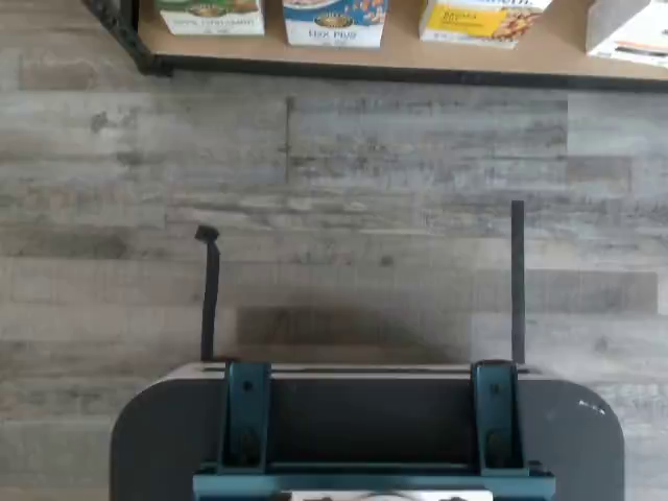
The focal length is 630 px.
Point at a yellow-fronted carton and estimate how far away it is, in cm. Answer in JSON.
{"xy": [497, 23], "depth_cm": 78.9}
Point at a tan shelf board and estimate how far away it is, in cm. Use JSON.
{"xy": [553, 47], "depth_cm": 87.8}
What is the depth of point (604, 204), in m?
0.95
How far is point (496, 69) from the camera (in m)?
0.88
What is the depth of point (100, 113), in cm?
94.5
